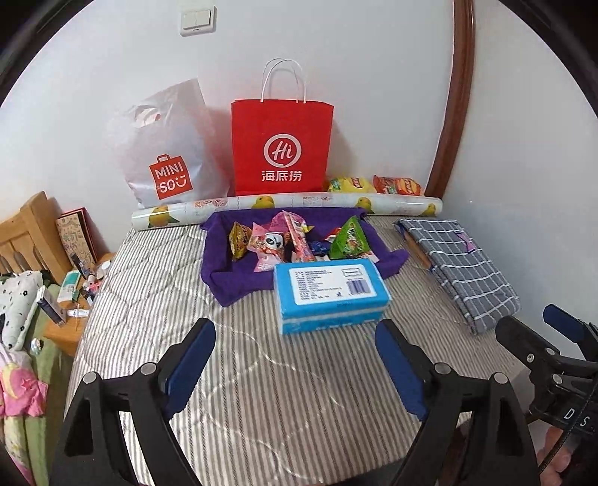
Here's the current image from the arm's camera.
- Of the surface at (168,150) and the surface at (374,178), which one is farther from the camera?
- The surface at (374,178).
- Would the surface at (222,217) be farther from the viewpoint than the surface at (114,209)? Write 1 for yes and 0 for no.
- 0
- dist the surface at (398,233) to the surface at (374,178)? [cm] A rough figure will do. Write numbers in words.
- Twenty-five centimetres.
- Judging from the image, how far is the surface at (421,165) from the surface at (168,150)? [cm] A rough figure will do. Write numbers in words.
- Seventy-nine centimetres.
- Can you estimate how far the surface at (114,209) is from the surface at (222,217)? [cm] A rough figure will do. Write numbers in words.
- Forty-five centimetres.
